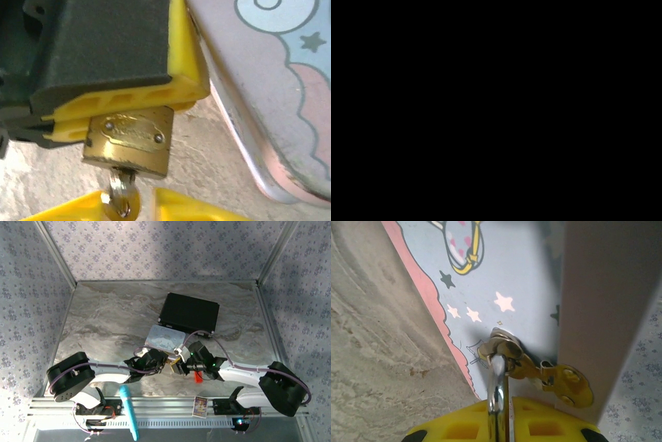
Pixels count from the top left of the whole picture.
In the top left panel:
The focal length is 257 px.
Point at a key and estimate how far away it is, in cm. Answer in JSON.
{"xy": [122, 202], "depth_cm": 8.5}
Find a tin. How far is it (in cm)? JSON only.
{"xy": [286, 45], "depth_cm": 6.6}
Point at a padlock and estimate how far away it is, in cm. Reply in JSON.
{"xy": [128, 143], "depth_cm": 8.5}
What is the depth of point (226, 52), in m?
0.073
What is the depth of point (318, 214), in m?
0.115
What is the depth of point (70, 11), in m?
0.069
